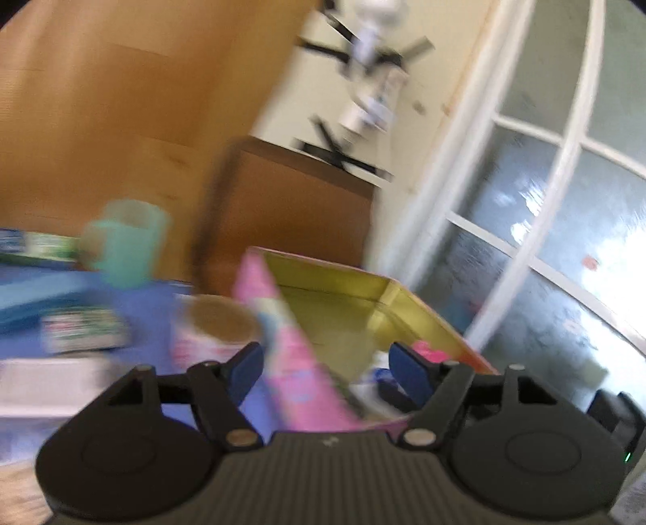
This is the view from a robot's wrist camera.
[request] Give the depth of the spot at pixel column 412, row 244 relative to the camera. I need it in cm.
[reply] 68.1
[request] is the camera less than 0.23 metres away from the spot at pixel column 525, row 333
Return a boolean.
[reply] false
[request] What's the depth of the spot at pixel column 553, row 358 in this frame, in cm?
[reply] 40.7
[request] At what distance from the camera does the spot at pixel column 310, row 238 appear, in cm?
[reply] 51.6
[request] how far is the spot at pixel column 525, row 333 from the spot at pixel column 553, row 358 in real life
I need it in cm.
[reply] 7.5
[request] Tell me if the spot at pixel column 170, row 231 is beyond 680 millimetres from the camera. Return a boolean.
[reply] false
